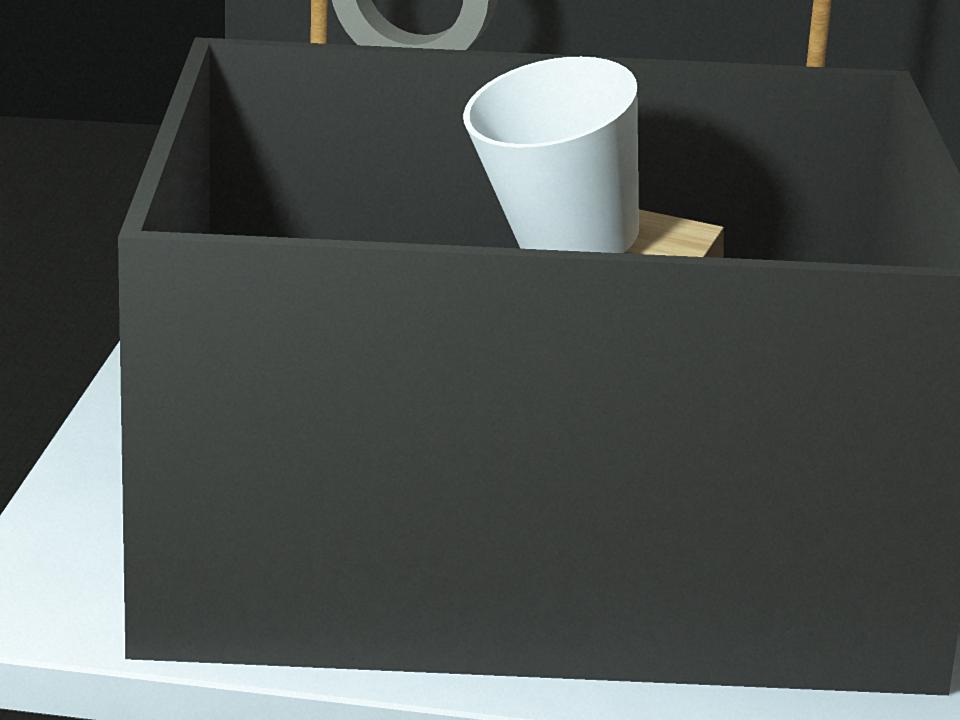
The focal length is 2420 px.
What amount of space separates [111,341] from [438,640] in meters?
2.642

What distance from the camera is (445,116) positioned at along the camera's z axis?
1.359 metres

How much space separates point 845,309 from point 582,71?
23.7cm

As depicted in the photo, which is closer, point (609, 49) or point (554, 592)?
point (554, 592)

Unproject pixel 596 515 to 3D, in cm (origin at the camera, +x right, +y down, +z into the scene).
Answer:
(5.5, 7.3, 113.4)

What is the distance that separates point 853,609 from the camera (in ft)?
3.788

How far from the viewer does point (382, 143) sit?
1.366 meters

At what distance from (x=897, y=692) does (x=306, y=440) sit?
1.030ft

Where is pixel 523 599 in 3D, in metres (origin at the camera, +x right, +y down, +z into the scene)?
(0.021, 0.114, 1.154)

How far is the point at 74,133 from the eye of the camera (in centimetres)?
459.1

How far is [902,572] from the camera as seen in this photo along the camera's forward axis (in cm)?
114.6

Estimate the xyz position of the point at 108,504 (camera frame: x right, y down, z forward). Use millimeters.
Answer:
(-201, 78, 1310)

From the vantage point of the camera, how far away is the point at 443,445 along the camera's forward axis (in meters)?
1.119

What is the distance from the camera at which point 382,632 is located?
116.2 centimetres

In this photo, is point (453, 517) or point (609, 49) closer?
point (453, 517)

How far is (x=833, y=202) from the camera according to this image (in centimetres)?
137.9

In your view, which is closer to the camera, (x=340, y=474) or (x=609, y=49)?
(x=340, y=474)

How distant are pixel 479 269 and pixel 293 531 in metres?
0.160

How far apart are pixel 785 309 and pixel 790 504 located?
3.93 inches

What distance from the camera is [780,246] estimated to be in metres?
1.390

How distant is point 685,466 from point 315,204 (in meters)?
0.349
